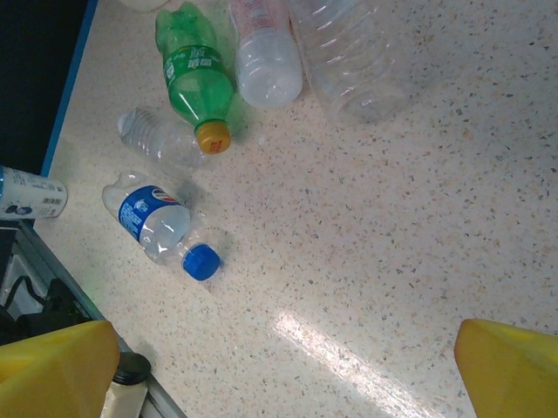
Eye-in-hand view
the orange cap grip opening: 0.03 m
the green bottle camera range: 0.31 m
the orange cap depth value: 0.30 m
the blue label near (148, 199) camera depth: 0.33 m
